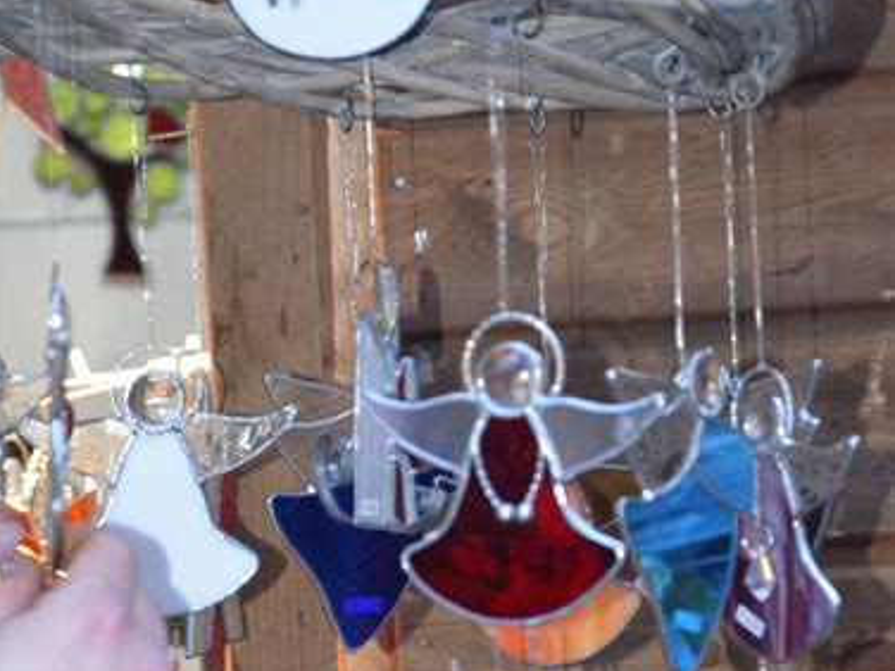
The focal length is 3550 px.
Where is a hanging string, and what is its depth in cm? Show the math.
Position in the image: (677, 234)
Endpoints: (670, 91), (681, 367)
Apparent size = √((681 − 670)² + (367 − 91)²) = 276 px
Actual size ≈ 12.1 cm
Depth = focal length × actual size ÷ apparent size = 3550 × 12.1 ÷ 276 = 155.6 cm
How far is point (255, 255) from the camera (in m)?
1.873
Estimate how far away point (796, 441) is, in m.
1.487
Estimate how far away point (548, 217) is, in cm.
175.0
